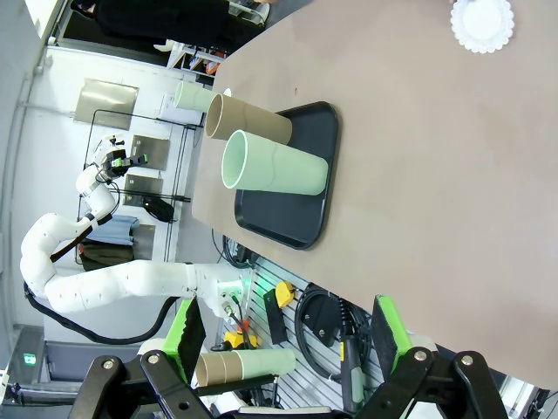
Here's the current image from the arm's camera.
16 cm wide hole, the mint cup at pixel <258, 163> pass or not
yes
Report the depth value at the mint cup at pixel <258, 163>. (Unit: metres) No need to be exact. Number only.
0.43
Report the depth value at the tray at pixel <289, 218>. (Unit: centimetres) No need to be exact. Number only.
60
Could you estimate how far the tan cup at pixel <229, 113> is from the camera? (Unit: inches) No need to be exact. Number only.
21
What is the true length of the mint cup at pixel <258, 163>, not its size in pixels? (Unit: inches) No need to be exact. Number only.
7
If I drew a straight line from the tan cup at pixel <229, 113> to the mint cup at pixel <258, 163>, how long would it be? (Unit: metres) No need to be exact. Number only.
0.16
